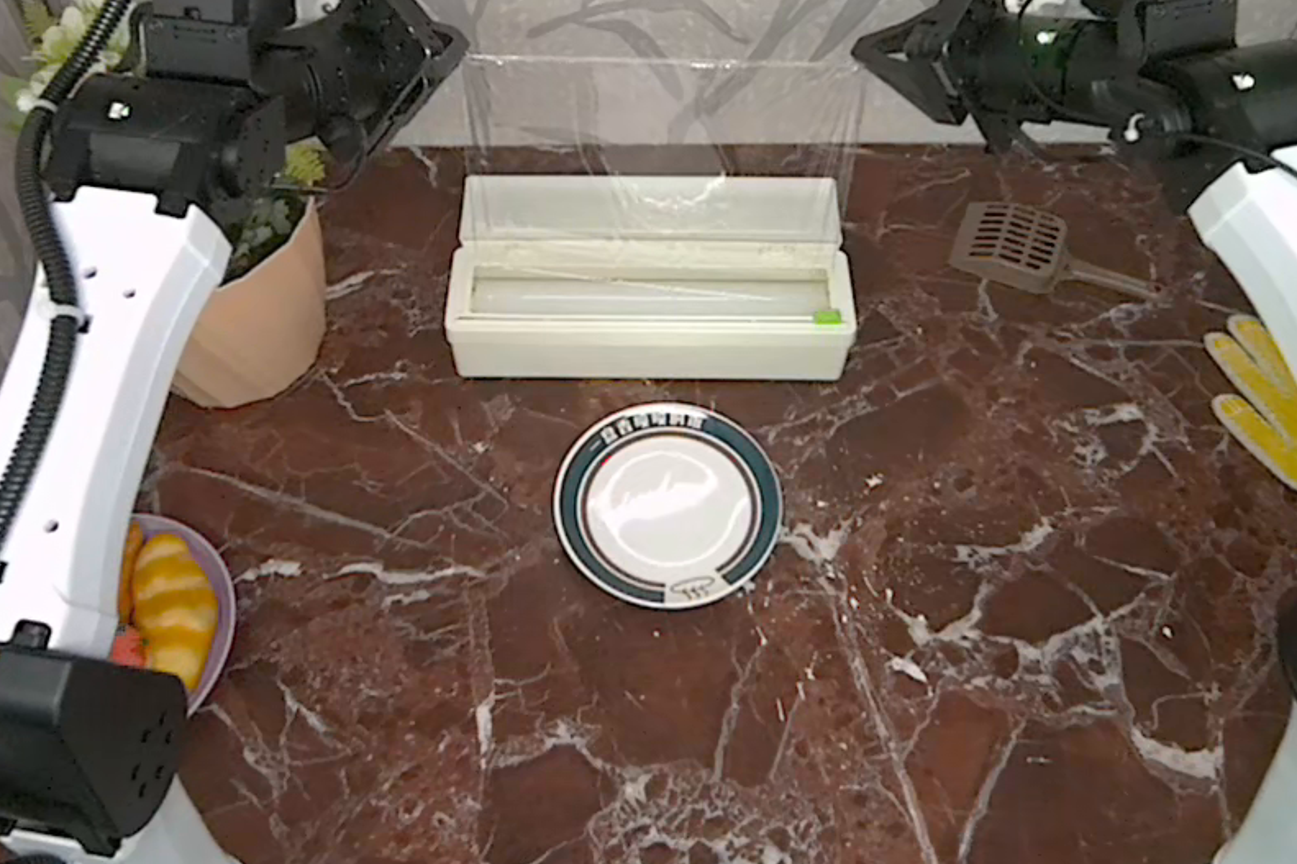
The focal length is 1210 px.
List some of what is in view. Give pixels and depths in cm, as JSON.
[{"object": "brown slotted spatula", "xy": [1019, 245], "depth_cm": 112.8}]
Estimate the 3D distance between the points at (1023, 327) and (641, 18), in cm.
45.6
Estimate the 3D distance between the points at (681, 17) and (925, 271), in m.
0.336
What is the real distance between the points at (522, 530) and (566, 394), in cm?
13.1
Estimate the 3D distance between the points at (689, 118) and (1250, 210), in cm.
76.3
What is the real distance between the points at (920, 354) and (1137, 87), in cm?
53.5
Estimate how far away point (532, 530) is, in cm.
96.7
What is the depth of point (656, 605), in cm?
90.7
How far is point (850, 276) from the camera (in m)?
1.038
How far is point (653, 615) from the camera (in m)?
0.911
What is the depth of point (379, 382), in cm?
106.2
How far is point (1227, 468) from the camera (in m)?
1.006
